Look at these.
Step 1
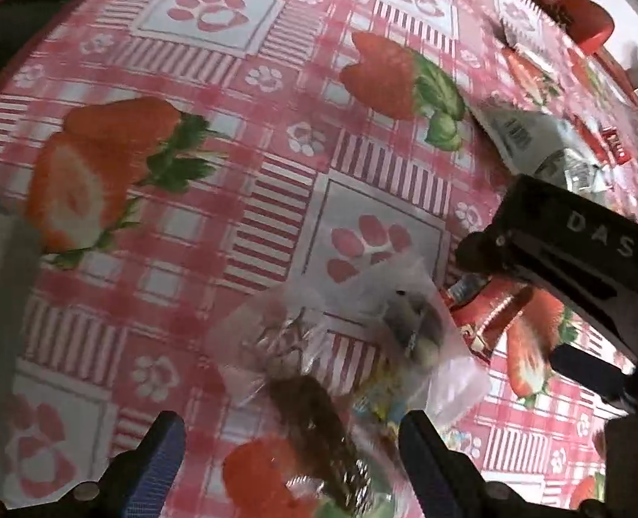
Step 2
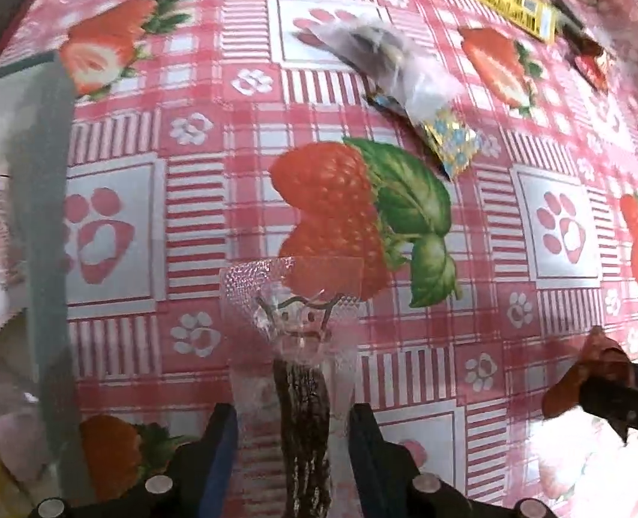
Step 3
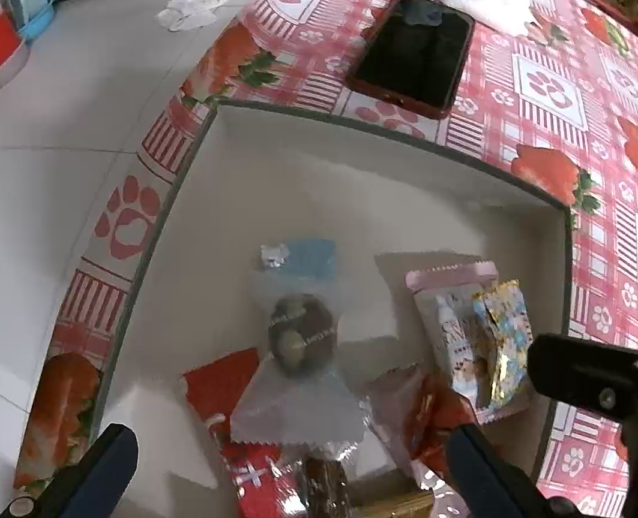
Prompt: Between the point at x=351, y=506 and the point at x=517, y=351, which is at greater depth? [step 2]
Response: the point at x=517, y=351

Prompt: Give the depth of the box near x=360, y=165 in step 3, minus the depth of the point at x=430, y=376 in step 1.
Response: 6.5 cm

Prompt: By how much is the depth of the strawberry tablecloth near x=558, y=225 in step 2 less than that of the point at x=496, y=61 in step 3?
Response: 7.4 cm

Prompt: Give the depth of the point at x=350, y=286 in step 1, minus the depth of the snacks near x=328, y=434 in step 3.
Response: 4.0 cm

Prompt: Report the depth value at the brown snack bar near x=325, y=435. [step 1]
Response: 13.0 cm

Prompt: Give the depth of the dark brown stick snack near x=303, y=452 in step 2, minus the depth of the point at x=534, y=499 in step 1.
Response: -6.1 cm

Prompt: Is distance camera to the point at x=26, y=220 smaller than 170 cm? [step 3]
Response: yes

